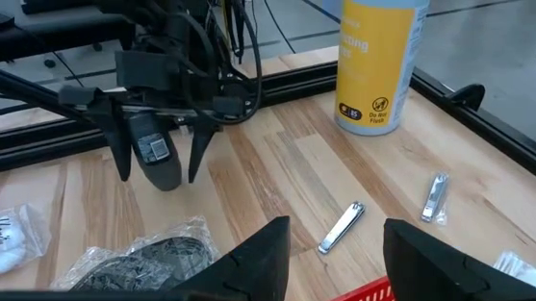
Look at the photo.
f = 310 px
**Question:** Suppose a hand presses on the camera-view left side of the yellow wipes canister and shoves it sideways; will the yellow wipes canister go away from the gripper or toward the gripper?
**Answer:** away from the gripper

**Question:** If the gripper moved sideways into the yellow wipes canister, which side of the gripper, left or right, would lead into the contact, as the camera sees it?
**Answer:** right

